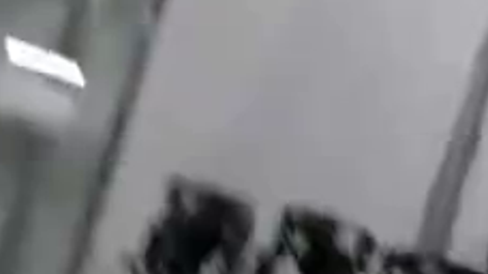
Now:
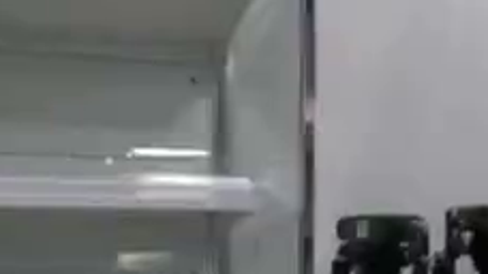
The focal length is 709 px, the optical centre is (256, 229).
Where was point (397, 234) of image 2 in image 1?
[219, 211]
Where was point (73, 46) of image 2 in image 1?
out of view
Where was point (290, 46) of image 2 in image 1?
out of view
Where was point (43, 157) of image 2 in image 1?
out of view
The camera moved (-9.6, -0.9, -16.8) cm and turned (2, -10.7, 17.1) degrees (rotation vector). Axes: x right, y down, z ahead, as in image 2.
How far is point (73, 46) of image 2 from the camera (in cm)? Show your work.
In image 1: out of view, so can't triangulate
Depth by eye ≈ 140.7 cm
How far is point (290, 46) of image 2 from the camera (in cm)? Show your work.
In image 1: out of view, so can't triangulate
Depth by eye ≈ 104.2 cm
